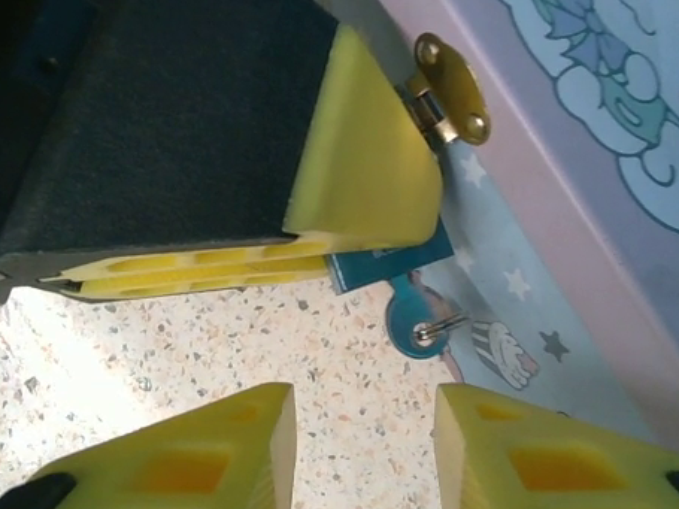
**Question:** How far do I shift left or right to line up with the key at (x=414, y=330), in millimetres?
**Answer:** right: 11 millimetres

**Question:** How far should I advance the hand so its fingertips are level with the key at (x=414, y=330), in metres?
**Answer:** 0.031 metres

